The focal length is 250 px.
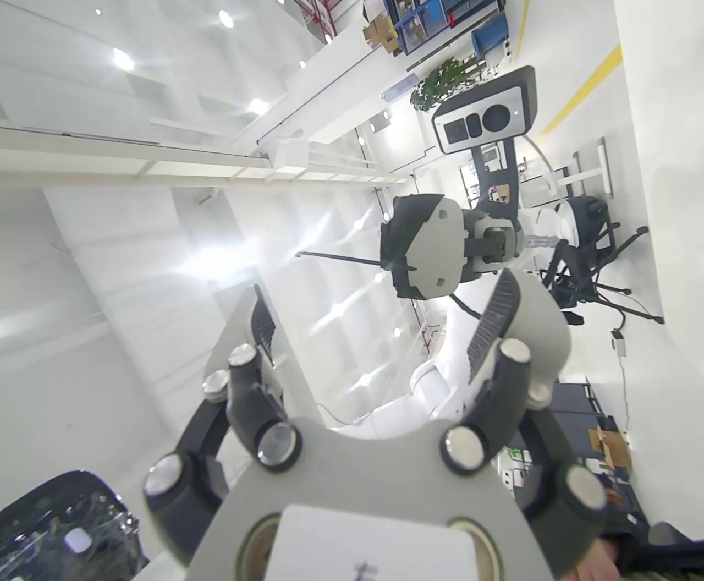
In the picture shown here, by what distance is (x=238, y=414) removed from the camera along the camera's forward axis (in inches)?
2.66

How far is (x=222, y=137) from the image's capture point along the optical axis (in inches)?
173.85

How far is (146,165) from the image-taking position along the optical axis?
349.3 cm

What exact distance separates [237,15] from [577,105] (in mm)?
5969

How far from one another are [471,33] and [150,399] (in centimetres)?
753.5

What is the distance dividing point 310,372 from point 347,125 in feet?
17.54

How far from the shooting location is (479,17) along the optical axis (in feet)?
12.43

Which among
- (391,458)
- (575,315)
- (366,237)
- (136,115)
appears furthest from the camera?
(366,237)

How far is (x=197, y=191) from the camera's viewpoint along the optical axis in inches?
172.12

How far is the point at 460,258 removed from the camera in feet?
0.49

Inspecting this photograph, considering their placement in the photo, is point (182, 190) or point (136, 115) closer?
point (136, 115)

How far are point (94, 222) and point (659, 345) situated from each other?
6.38m

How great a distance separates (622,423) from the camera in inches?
122.52

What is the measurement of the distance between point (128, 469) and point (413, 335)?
6.22 m

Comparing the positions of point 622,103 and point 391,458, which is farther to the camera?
point 622,103

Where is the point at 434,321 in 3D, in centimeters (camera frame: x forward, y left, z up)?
(793.8, -199.2, -161.8)

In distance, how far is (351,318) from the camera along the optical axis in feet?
19.54

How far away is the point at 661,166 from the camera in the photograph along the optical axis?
271mm

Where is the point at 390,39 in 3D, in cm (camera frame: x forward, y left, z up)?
(397.2, -28.3, 376.6)

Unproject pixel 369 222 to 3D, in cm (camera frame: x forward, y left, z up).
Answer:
(709.5, 9.9, 141.5)

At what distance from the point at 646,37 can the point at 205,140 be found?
541.7 centimetres

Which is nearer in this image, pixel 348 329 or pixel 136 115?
pixel 136 115

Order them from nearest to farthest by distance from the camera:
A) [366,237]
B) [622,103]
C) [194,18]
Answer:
1. [622,103]
2. [194,18]
3. [366,237]
